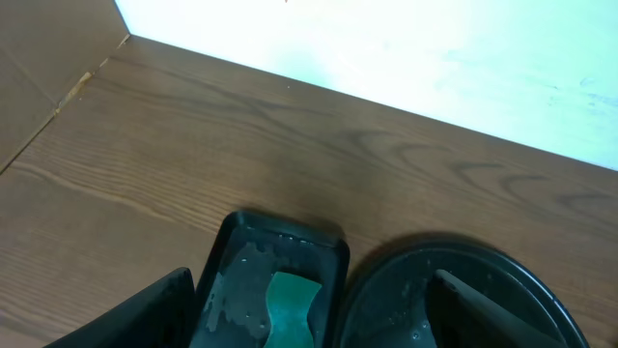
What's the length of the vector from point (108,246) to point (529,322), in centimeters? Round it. 62
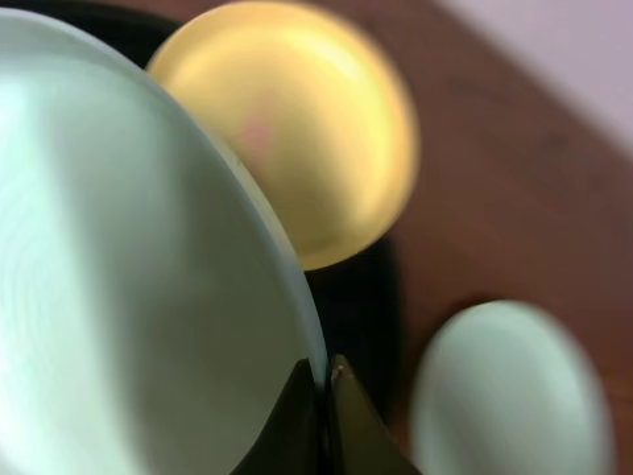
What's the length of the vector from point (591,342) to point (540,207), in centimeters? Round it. 13
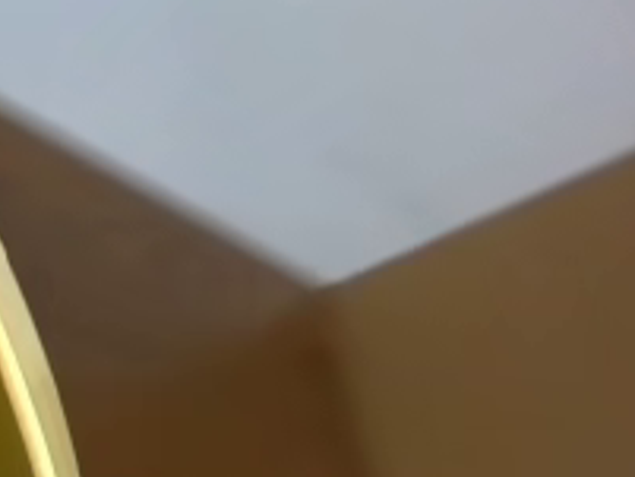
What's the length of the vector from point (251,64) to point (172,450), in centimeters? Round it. 25
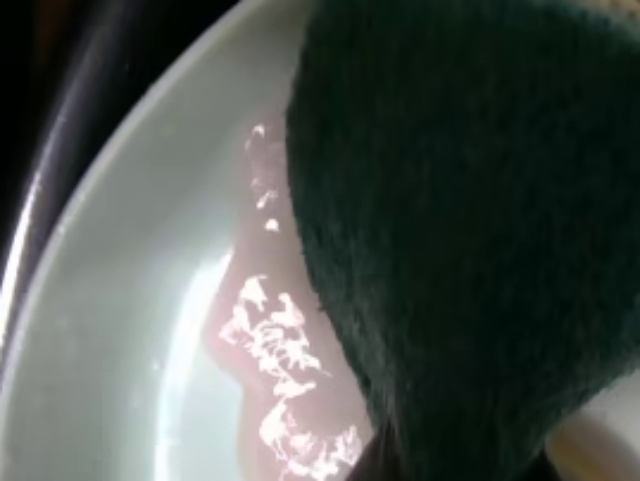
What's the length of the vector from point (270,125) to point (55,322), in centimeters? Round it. 4
